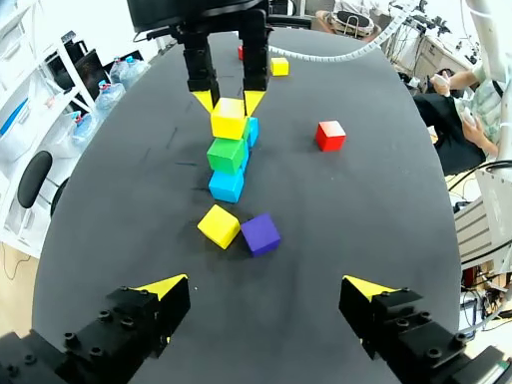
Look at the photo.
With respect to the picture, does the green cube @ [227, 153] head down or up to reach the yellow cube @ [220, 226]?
Down
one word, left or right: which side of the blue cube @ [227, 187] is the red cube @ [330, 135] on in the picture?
Right
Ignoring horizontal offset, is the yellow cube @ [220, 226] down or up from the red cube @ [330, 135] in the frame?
Down
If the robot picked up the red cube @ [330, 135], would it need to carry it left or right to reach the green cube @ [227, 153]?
Left
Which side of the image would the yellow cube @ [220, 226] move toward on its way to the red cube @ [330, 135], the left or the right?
Right
